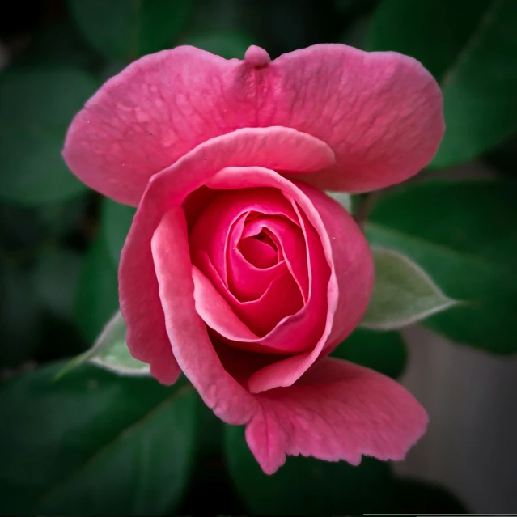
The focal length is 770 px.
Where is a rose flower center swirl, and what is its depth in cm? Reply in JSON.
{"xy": [256, 269], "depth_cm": 13.1}
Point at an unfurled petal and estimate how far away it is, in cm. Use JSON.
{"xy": [335, 417], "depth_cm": 13.6}
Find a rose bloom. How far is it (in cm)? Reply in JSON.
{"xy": [260, 232], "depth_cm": 13.7}
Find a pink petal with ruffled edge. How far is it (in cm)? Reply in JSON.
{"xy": [260, 93], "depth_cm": 13.1}
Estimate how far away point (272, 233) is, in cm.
13.5
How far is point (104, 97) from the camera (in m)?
0.13
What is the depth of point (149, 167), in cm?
14.0
